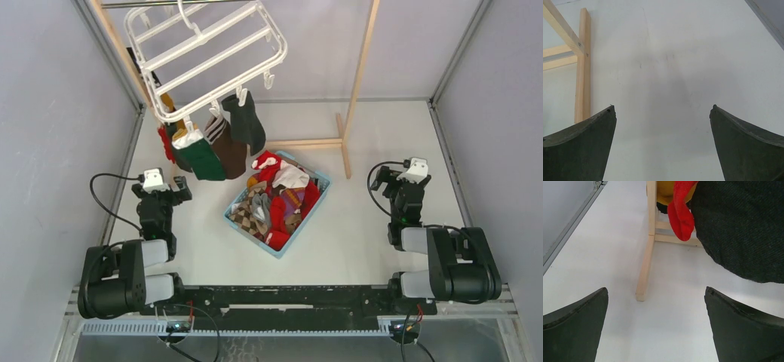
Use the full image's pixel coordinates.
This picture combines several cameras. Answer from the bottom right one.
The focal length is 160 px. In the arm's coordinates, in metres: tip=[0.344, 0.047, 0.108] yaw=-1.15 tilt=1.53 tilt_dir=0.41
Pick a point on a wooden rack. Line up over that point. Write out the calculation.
Wooden rack: pixel (646, 256)
Going straight down, the gripper lands at: (654, 327)
Error right in the image ≈ -0.015 m
Error up in the image ≈ 0.119 m
Image right, in the arm's axes = (cos(yaw), sin(yaw)) = (cos(-1.15), sin(-1.15)) = (0.408, -0.913)
Image up, in the arm's axes = (-sin(yaw), cos(yaw)) = (0.913, 0.408)
Move = error right × image right + error up × image up = -0.015 × (0.408, -0.913) + 0.119 × (0.913, 0.408) = (0.103, 0.062) m
Goal = tip + move = (0.344, 0.047) + (0.103, 0.062) = (0.447, 0.109) m
Distance to move = √(0.103² + 0.062²) = 0.120 m
Lined up before the move (within 0.02 m)? 0.120 ≥ 0.02, so no
